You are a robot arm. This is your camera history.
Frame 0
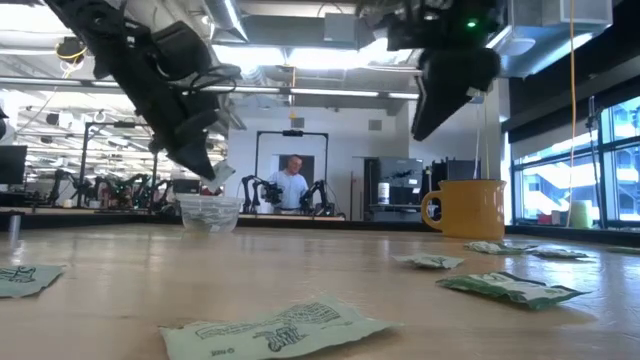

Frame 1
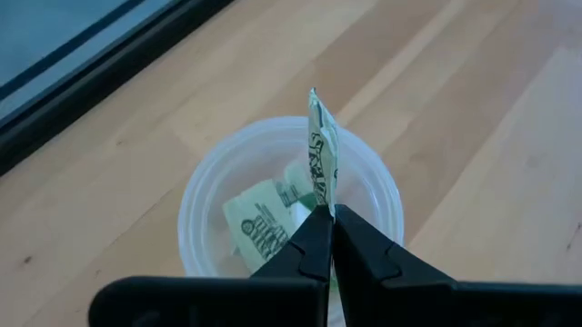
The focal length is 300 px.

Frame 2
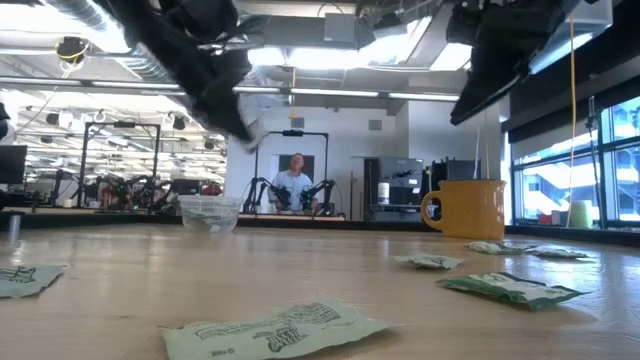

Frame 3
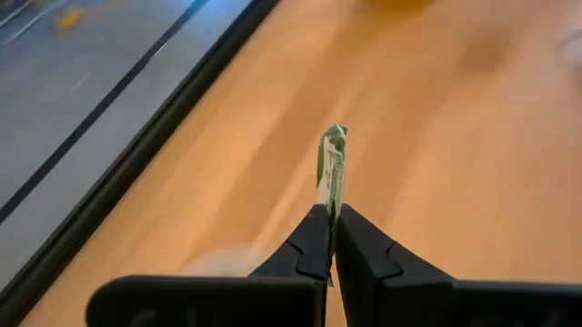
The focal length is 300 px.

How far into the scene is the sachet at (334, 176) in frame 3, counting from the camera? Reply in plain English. Measured from the camera, the sachet at (334, 176) in frame 3 is 4 in away.
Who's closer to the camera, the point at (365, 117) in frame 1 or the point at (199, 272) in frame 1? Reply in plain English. Of the two, the point at (365, 117) in frame 1 and the point at (199, 272) in frame 1, the one nearest the camera is the point at (199, 272) in frame 1.
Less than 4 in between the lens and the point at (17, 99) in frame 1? no
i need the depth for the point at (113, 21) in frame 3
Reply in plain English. From the lens, the point at (113, 21) in frame 3 is about 78 in away.
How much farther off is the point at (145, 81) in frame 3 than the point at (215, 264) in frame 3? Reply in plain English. The distance from the camera to the point at (145, 81) in frame 3 exceeds that to the point at (215, 264) in frame 3 by 54 in.
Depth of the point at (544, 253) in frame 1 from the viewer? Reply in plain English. The photo places the point at (544, 253) in frame 1 at a depth of 7 in.
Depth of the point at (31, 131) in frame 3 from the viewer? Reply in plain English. Relative to the camera, the point at (31, 131) in frame 3 sits at a depth of 64 in.
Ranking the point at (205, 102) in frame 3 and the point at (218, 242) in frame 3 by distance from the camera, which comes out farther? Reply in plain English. As for the point at (205, 102) in frame 3 and the point at (218, 242) in frame 3, the farther away is the point at (205, 102) in frame 3.
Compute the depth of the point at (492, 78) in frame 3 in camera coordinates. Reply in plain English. The camera sees the point at (492, 78) in frame 3 at a depth of 12 in.
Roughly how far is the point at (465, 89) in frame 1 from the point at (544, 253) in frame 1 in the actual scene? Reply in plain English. Between the point at (465, 89) in frame 1 and the point at (544, 253) in frame 1, the distance is 5 in.
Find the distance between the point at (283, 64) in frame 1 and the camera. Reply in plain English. Measured from the camera, the point at (283, 64) in frame 1 is 9 in away.
